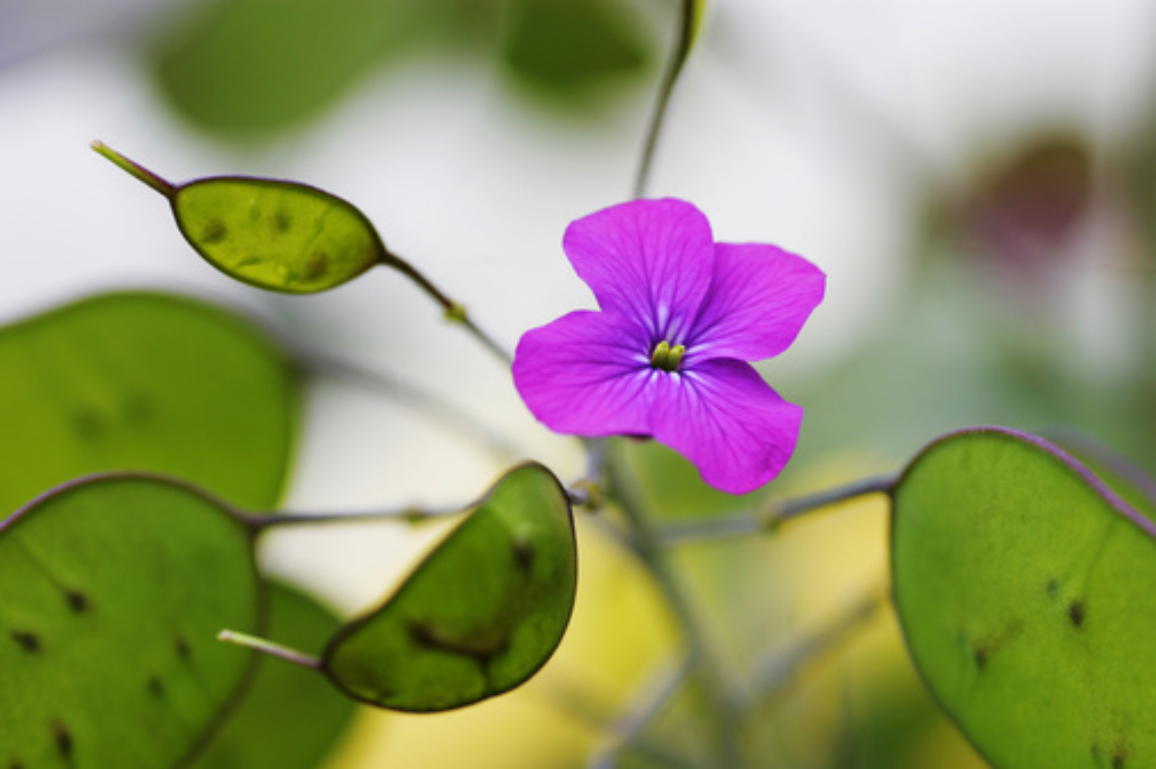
Quick one: is the flower petal at <724, 424> under 2.3 cm wide?
A: Yes
B: No
Answer: A
Width across the purple flower at <674, 342>, please. Measure in centimetres.
Answer: 2.2 cm
Which is closer to where the photo was taken from, the thin branch at <774, 511> or the flower petal at <724, 424>?
A: the flower petal
B: the thin branch
Answer: A
Which is farther out, the flat round seed pod at <44, 435> or the purple flower at <674, 342>?
A: the purple flower
B: the flat round seed pod
Answer: B
The flat round seed pod at <44, 435> and the flower petal at <724, 424>: distance?
A: 14.5 cm
B: 7.4 cm
C: 10.3 cm
D: 5.2 cm
Answer: B
